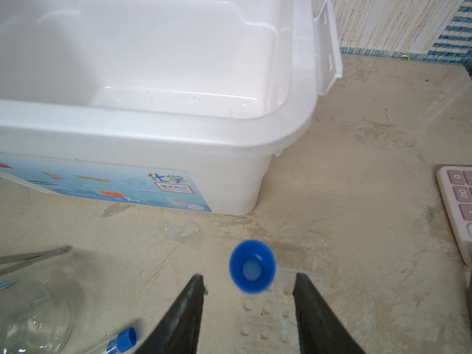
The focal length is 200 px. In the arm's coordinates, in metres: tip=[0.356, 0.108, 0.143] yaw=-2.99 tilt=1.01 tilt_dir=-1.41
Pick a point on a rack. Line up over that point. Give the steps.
Rack: at (263, 319)
Spot straight below the gripper: (248, 296)
Error right in the picture ~ 0.014 m
Error up in the picture ~ -0.019 m
Picture right, in the arm's axes = (cos(yaw), sin(yaw)) = (cos(-2.99), sin(-2.99)) = (-0.989, -0.151)
Picture up, in the arm's axes = (-sin(yaw), cos(yaw)) = (0.151, -0.989)
Move = error right * picture right + error up * picture up = 0.014 * (-0.989, -0.151) + (-0.019) * (0.151, -0.989) = (-0.017, 0.017) m
Goal = tip + move = (0.356, 0.108) + (-0.017, 0.017) = (0.339, 0.125) m
Length of the move = sqrt((-0.017)**2 + 0.017**2) = 0.024 m
Lined up before moving (within 0.02 m)? 0.024 >= 0.02, so no
